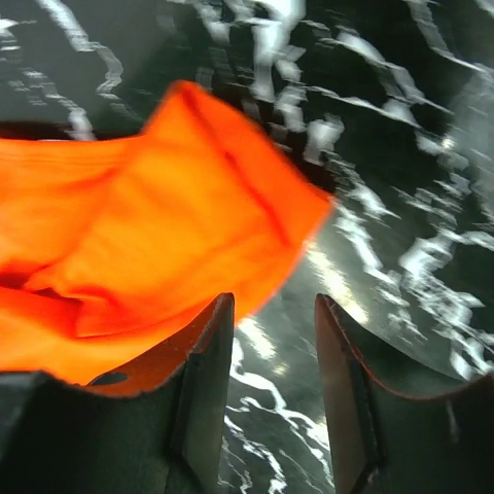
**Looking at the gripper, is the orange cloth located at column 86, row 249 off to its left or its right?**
left

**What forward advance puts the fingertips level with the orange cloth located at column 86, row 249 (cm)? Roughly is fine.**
7

